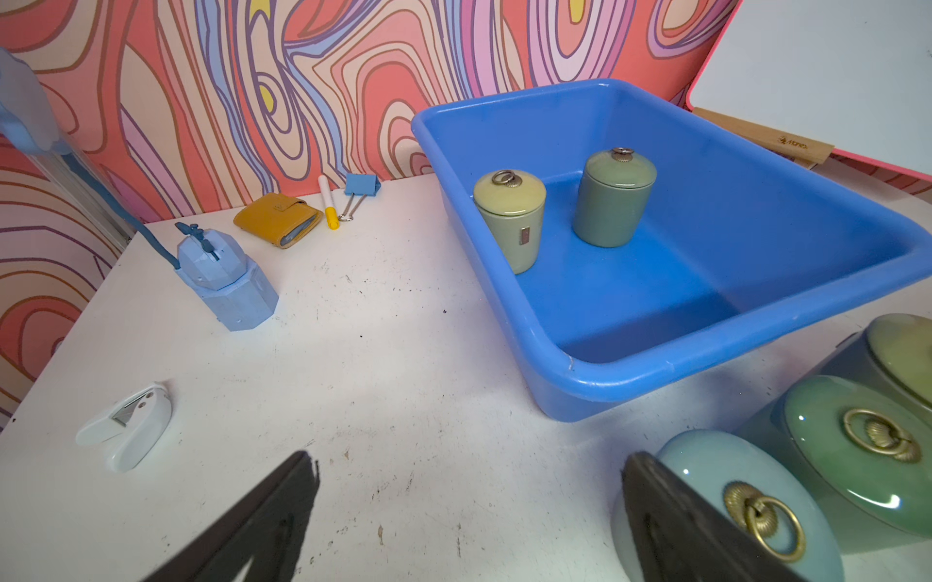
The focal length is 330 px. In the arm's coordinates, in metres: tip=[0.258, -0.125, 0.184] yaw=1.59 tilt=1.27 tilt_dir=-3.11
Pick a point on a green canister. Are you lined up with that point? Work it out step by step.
Green canister: pixel (817, 438)
Spot straight below the gripper: (475, 569)
Error right in the picture: about 0.192 m
Error up in the picture: about 0.041 m
Picture right, in the arm's axes = (cos(yaw), sin(yaw)) = (cos(1.59), sin(1.59)) = (-0.019, 1.000)
Picture up, in the arm's axes = (-sin(yaw), cos(yaw)) = (-1.000, -0.019)
Move = error right * picture right + error up * picture up = 0.192 * (-0.019, 1.000) + 0.041 * (-1.000, -0.019) = (-0.045, 0.191) m
New position = tip + move = (0.258, -0.125) + (-0.045, 0.191) = (0.213, 0.066) m
Distance to move = sqrt((-0.045)^2 + 0.191^2) = 0.196 m
Lined up (within 0.02 m)? 0.196 >= 0.02, so no
